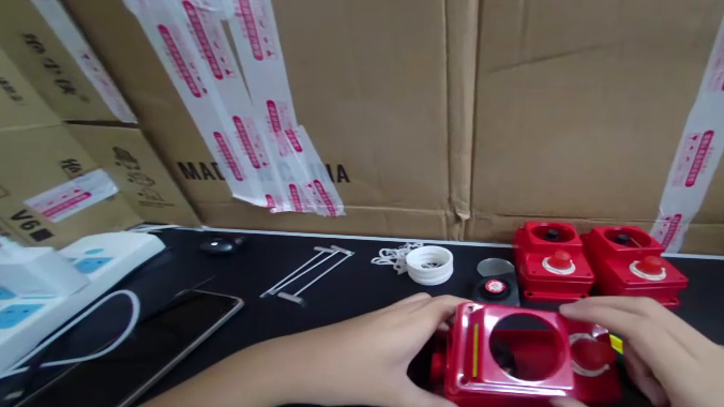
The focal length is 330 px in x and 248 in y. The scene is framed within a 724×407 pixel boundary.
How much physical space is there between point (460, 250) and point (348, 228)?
6.70 inches

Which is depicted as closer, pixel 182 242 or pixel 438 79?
pixel 438 79

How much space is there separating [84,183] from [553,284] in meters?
0.595

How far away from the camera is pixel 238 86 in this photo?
40.1cm

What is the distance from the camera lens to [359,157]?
41.5cm

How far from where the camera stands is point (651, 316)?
0.499 feet

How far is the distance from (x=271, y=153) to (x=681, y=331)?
44.6 cm

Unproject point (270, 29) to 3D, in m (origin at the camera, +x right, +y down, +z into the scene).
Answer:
(-0.078, -0.212, 0.349)

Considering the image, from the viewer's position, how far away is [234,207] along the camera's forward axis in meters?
0.526

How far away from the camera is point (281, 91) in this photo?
1.281ft

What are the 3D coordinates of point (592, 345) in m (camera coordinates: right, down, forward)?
(0.145, 0.121, 0.180)

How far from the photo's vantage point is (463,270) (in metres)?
0.381

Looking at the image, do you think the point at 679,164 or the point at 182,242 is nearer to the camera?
the point at 679,164

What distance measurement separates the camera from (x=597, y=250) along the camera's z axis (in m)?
0.318

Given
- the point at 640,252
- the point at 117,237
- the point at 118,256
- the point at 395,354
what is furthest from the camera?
the point at 117,237

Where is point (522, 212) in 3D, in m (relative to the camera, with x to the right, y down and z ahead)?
(0.205, 0.015, 0.396)

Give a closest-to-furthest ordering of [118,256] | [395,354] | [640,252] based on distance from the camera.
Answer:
[395,354], [640,252], [118,256]

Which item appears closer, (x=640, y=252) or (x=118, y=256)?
(x=640, y=252)

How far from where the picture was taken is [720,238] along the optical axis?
0.323 meters

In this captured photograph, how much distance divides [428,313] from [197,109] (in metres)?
0.386

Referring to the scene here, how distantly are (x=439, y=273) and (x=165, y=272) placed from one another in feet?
1.105

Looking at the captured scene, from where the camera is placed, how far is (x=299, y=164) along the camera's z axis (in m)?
0.449

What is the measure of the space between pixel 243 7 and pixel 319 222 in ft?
1.034
